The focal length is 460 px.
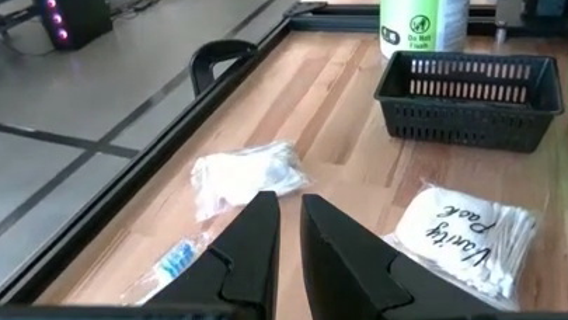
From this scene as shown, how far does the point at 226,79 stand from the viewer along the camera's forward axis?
0.611 m

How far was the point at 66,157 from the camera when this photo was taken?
222.4 cm

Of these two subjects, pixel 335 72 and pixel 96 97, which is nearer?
pixel 335 72

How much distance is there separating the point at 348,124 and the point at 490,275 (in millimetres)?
243

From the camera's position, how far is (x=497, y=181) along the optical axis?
16.22 inches

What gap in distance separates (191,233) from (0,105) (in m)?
3.044

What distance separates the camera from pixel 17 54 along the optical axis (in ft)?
11.772

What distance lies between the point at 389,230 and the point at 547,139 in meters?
0.197

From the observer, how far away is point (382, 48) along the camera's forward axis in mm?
645

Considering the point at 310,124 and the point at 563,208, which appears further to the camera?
the point at 310,124

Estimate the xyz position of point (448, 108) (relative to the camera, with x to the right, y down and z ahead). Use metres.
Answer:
(0.152, -0.048, 0.434)

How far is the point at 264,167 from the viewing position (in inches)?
16.92

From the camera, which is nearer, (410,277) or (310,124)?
(410,277)

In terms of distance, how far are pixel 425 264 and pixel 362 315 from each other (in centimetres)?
28.7

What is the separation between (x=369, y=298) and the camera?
0.209ft

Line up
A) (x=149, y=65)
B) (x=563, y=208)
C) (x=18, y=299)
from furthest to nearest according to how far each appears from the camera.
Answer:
(x=149, y=65) > (x=563, y=208) > (x=18, y=299)

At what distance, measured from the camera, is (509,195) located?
1.303 feet

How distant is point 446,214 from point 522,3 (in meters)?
0.478

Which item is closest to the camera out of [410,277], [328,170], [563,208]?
[410,277]

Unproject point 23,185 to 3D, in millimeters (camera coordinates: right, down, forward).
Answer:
(-1238, 124, 2066)

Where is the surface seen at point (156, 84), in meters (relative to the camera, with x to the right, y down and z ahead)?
(-0.812, -0.477, 2.818)

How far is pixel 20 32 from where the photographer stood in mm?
3993

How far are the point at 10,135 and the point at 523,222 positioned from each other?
277.5 cm
